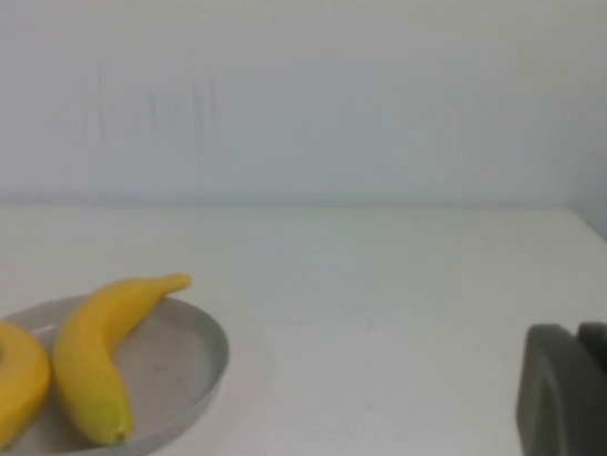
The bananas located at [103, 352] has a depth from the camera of 39.6 cm.
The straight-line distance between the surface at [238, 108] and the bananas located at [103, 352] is 34.8 cm.
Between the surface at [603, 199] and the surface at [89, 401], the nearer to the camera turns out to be the surface at [89, 401].
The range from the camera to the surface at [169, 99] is 67.8 cm.
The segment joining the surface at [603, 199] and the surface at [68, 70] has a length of 57.0 cm.
